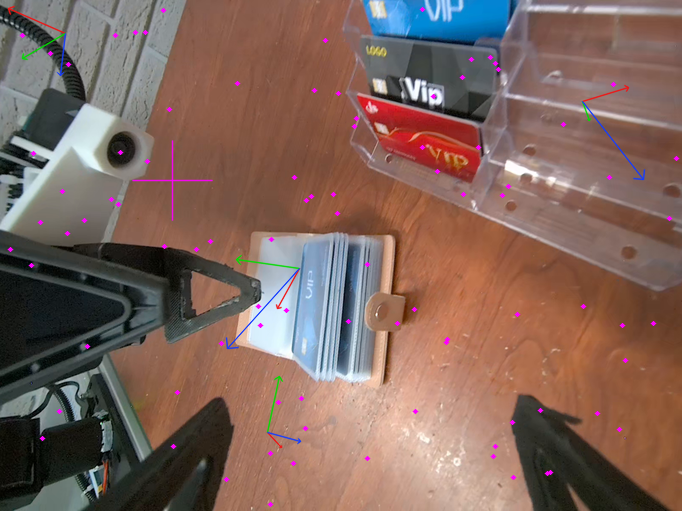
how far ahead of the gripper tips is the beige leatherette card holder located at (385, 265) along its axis 127 millimeters
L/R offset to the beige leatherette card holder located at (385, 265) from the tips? 8 millimeters right
